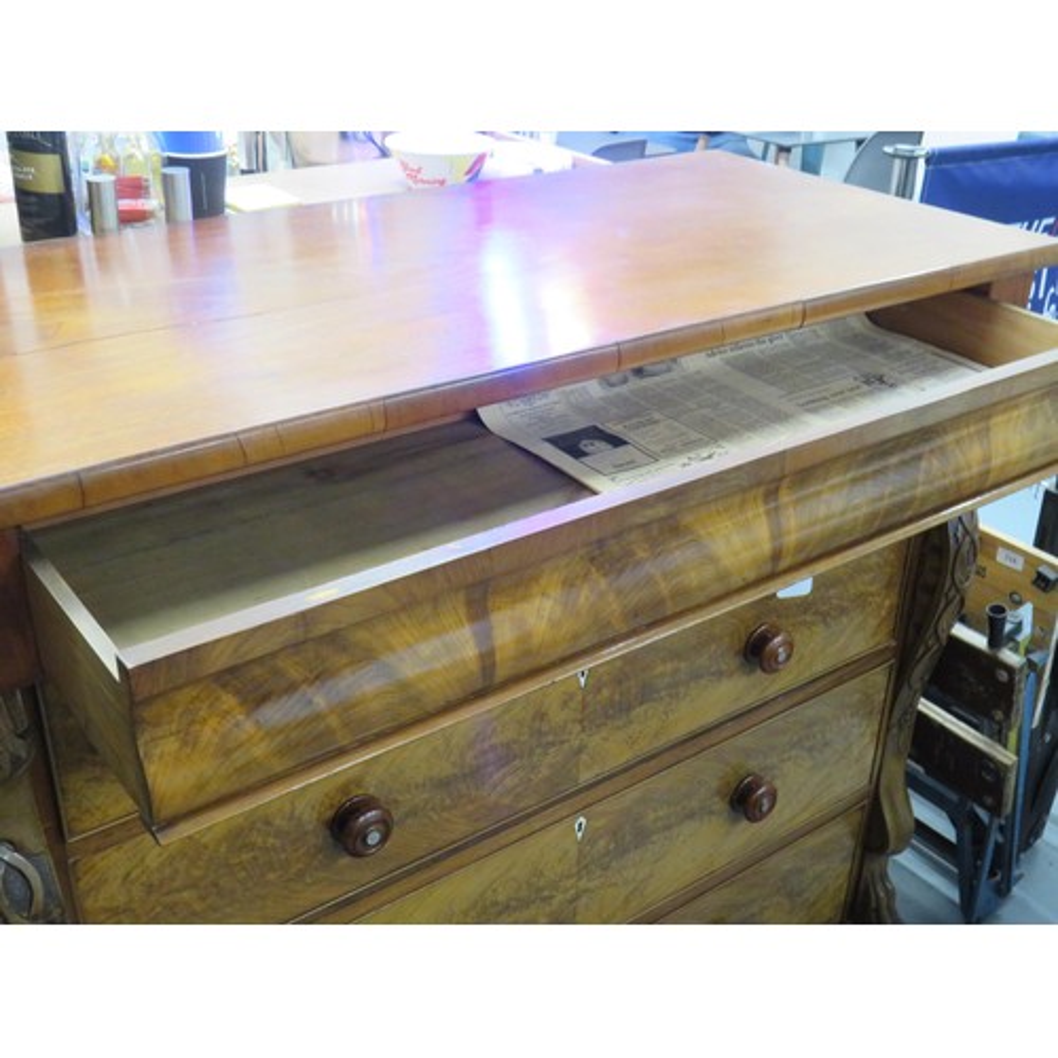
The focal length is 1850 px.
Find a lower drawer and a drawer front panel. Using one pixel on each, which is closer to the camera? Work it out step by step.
Lower drawer: at (667, 826), depth ≈ 221.3 cm
Drawer front panel: at (415, 800), depth ≈ 190.5 cm
Comparison: 190.5 < 221.3
Closer to the camera: drawer front panel
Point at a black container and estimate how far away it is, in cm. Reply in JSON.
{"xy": [43, 185], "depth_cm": 204.0}
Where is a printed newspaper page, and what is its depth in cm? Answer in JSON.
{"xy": [720, 400], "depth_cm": 210.9}
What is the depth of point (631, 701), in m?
2.052
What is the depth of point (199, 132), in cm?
218.0
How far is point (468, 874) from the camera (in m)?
2.010
